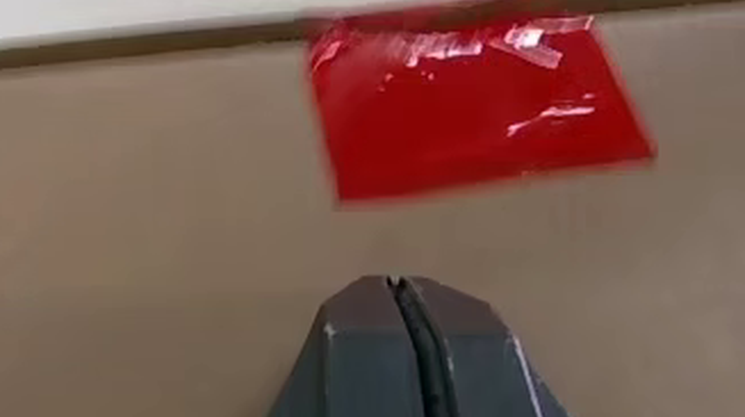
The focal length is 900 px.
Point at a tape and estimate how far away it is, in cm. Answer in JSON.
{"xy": [475, 99], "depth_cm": 12.0}
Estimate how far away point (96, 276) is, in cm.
10.7
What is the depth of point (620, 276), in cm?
11.0
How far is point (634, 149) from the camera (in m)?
0.12
